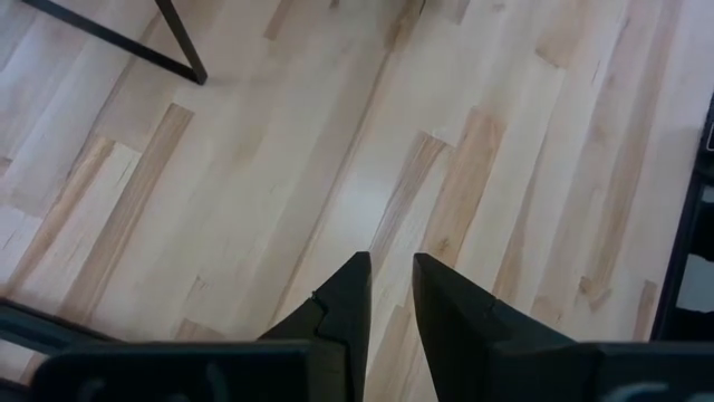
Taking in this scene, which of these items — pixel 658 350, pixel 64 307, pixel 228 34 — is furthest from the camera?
pixel 228 34

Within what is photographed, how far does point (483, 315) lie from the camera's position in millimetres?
67

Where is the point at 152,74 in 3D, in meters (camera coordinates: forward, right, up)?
(0.325, -0.188, 0.119)

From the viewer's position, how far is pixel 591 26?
433 mm

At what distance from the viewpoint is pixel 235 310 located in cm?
30.9

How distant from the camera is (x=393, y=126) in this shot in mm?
363

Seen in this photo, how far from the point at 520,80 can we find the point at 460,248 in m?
0.20

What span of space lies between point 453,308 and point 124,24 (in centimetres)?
39.4

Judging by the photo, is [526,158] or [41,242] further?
[526,158]

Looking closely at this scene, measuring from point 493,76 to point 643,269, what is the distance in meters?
0.27

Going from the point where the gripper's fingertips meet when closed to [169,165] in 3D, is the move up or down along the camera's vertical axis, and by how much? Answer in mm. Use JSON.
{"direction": "up", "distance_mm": 53}

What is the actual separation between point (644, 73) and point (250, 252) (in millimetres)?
503

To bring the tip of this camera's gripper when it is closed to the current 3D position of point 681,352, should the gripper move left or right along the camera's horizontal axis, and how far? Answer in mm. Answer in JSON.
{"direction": "right", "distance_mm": 21}

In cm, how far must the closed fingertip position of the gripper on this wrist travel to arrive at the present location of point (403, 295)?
24.1

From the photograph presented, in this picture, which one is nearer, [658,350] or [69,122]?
[658,350]

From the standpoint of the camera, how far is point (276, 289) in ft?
1.04

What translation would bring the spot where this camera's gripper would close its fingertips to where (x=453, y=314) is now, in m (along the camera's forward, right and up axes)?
(-0.039, 0.008, -0.002)

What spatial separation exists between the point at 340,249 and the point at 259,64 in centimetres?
19.4

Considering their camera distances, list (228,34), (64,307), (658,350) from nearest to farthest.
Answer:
(658,350) < (64,307) < (228,34)

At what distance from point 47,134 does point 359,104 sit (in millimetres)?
272

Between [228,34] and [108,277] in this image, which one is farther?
[228,34]

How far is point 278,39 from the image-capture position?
0.35 metres

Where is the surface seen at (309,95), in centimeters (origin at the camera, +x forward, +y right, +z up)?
(35.1, -4.9, 10.6)

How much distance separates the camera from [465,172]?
14.57 inches

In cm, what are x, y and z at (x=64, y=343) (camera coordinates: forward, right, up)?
(27.7, -22.9, -10.7)

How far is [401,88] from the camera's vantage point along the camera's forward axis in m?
0.37

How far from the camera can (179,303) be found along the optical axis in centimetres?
30.1
